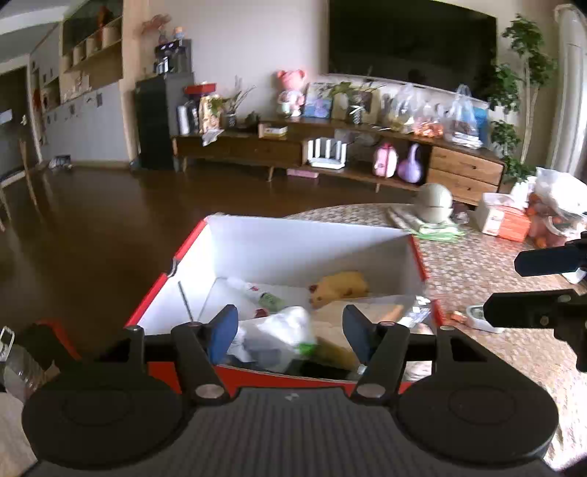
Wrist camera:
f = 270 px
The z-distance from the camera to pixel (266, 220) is 0.34 metres.
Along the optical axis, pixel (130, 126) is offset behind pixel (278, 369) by 2.01 metres.
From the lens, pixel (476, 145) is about 1.37 metres away.
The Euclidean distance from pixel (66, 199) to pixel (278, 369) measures 2.78 metres.
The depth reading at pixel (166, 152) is 2.14 metres.
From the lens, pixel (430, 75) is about 1.35 metres away.
